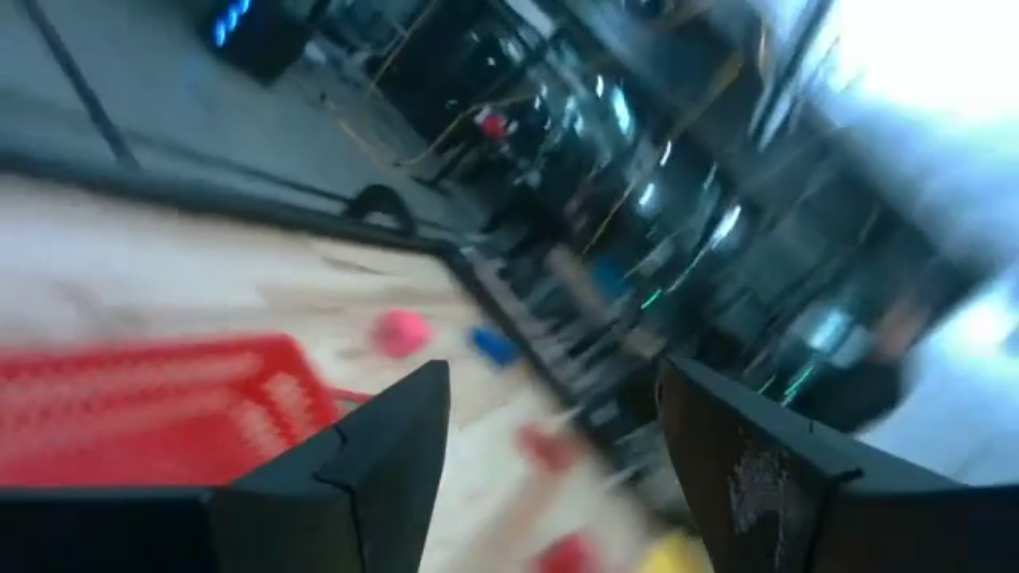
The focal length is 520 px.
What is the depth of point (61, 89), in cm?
138.4
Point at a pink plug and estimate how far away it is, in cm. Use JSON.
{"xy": [402, 335], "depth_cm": 47.5}
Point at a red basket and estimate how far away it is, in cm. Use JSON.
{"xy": [161, 414], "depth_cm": 24.8}
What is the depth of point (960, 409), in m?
2.232
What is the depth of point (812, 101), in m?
2.344
